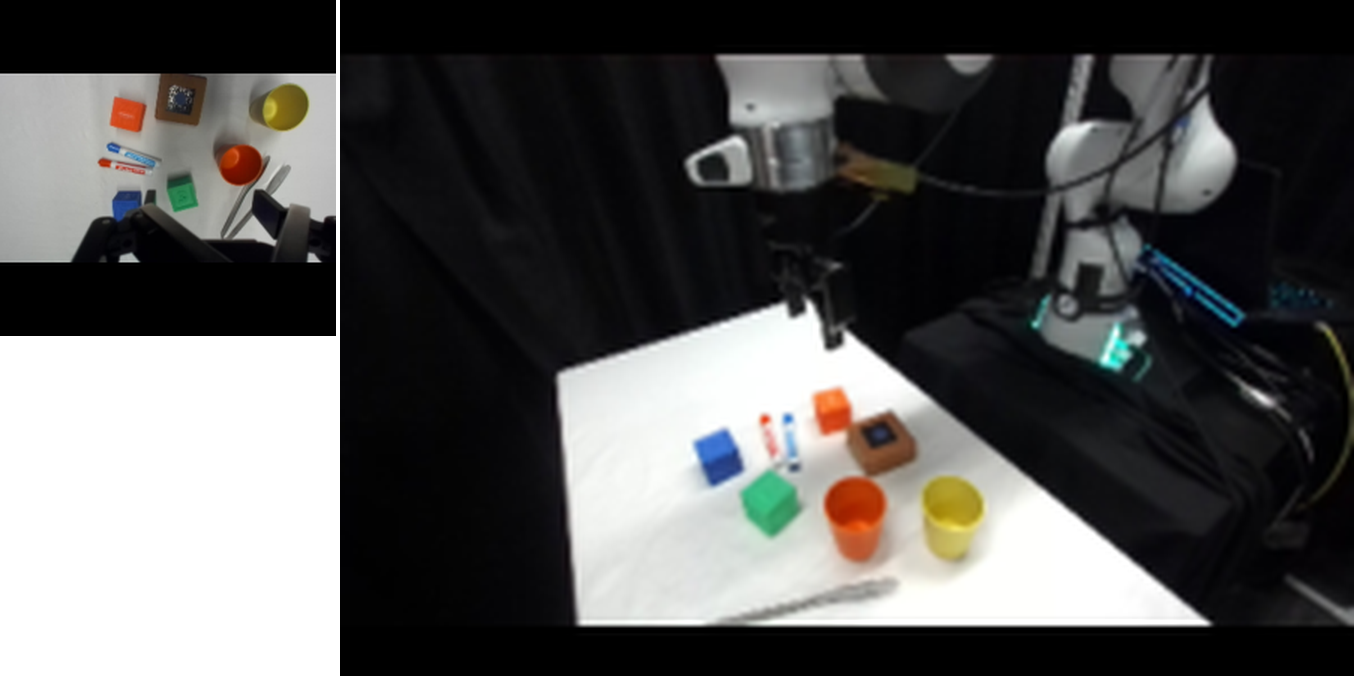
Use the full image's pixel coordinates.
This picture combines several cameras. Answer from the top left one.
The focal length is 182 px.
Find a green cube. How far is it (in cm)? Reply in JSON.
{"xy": [181, 192], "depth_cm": 39.8}
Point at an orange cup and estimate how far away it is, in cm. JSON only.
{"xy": [240, 164], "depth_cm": 40.9}
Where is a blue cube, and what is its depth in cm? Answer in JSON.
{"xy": [126, 204], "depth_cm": 39.8}
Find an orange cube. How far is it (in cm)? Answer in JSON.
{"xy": [128, 115], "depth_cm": 35.2}
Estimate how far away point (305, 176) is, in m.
0.436
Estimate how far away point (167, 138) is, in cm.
41.4
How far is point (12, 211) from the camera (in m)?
0.461
